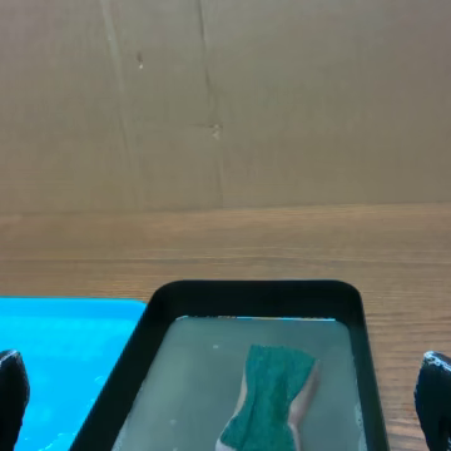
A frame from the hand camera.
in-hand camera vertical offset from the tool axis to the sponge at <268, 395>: 153 millimetres down
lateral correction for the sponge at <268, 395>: 33 millimetres right
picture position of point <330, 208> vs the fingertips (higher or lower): Higher
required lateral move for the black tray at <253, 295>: Right
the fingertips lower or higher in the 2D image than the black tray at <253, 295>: Lower
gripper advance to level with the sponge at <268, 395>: 135 millimetres
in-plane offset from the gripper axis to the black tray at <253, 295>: 31 millimetres right and 151 millimetres down
